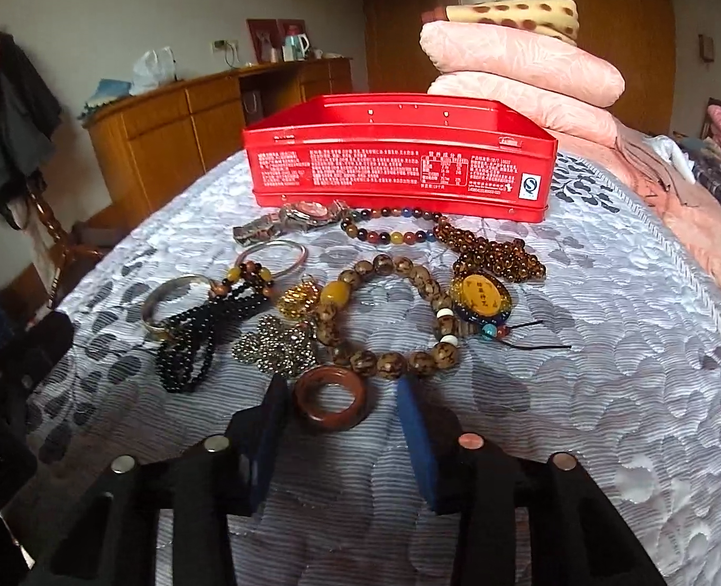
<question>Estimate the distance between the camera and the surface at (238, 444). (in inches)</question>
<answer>2.8 inches, roughly.</answer>
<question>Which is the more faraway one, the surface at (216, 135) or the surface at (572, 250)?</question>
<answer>The surface at (216, 135) lies farther out.</answer>
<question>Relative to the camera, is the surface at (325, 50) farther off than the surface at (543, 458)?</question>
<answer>Yes</answer>
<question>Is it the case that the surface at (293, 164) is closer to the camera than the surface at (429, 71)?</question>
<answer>Yes</answer>
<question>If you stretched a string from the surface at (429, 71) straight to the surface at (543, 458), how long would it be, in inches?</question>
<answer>Estimated: 163.1 inches.</answer>
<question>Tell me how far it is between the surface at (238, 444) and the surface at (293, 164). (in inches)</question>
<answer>About 8.4 inches.</answer>
